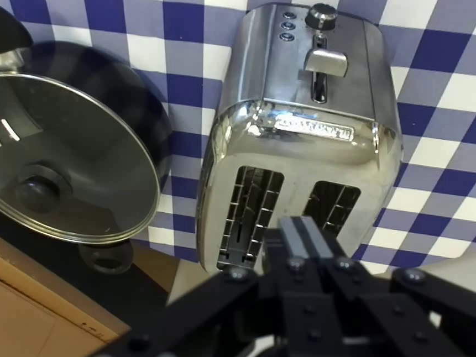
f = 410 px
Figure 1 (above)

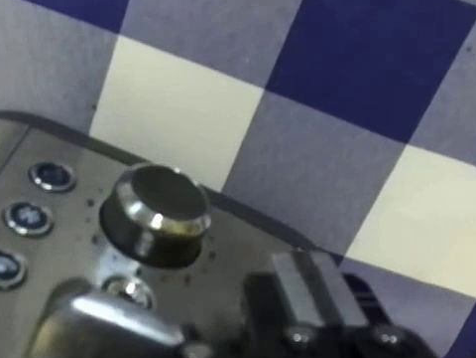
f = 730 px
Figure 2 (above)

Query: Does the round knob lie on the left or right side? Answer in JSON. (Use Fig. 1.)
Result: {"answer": "left"}
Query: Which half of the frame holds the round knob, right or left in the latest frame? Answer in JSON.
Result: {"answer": "left"}
